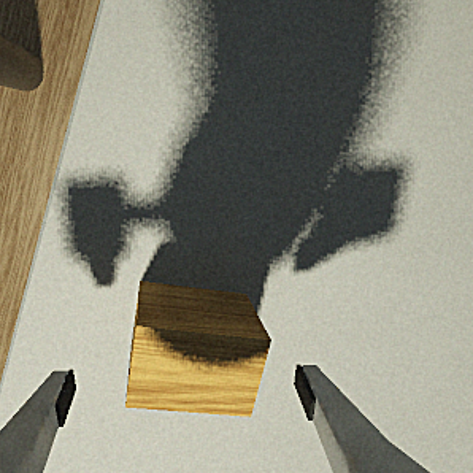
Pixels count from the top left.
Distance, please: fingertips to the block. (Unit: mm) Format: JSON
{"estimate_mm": 12}
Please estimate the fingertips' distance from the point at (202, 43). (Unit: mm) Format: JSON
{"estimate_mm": 144}
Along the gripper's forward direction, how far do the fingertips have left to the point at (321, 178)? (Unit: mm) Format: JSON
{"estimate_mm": 67}
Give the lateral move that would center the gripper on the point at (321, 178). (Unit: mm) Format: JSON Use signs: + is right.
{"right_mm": 70}
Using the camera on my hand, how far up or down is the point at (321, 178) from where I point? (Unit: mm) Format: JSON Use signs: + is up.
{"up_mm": 68}
